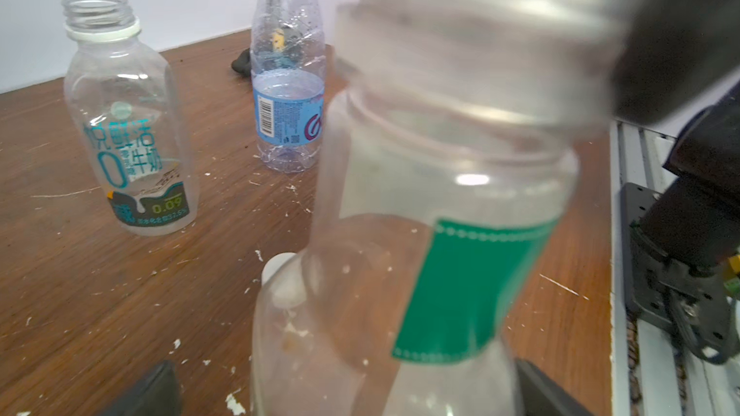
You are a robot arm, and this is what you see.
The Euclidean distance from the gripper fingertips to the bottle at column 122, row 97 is 20.7 cm.
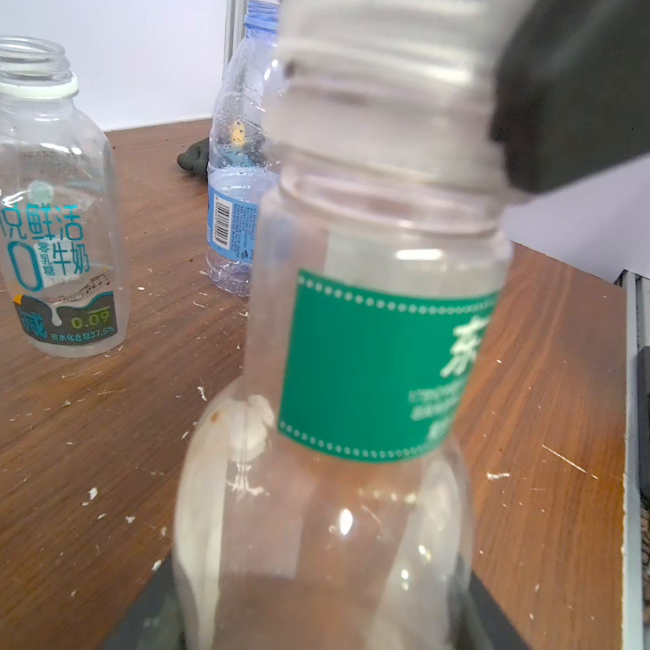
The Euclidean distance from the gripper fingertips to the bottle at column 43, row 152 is 21.1 cm.
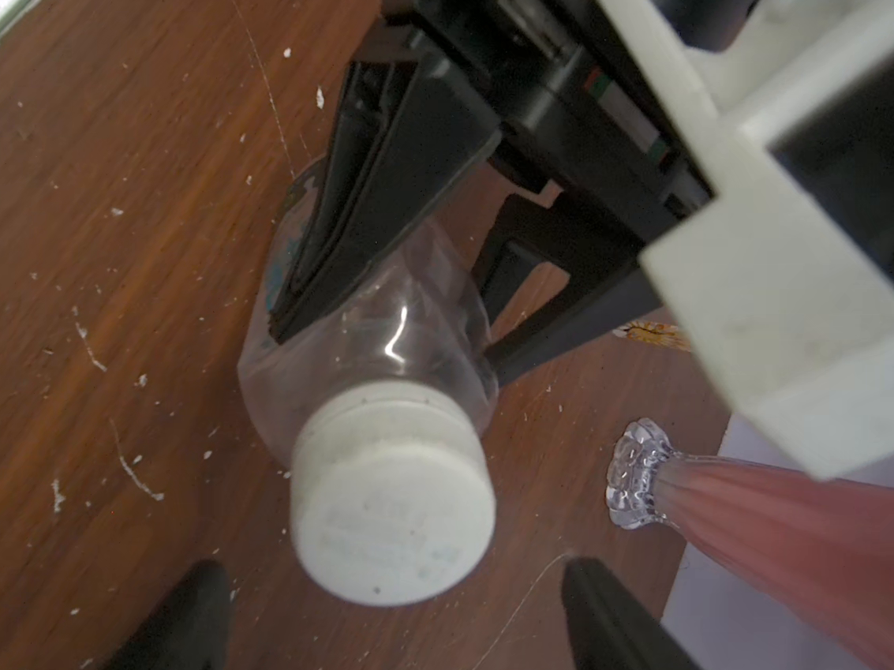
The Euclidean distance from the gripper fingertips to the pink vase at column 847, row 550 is 38.7 cm.
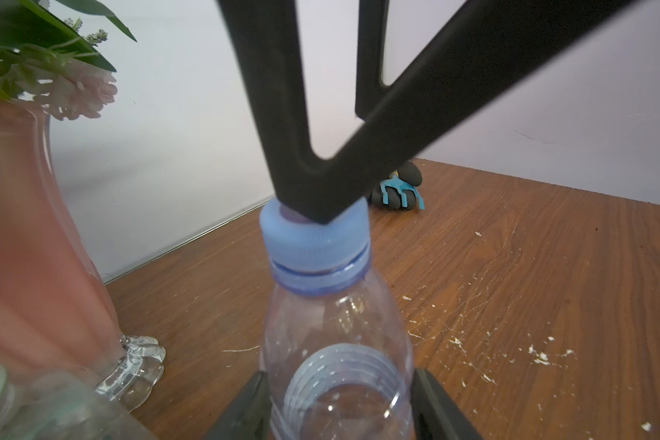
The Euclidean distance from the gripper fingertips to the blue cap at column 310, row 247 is 5.4 cm.
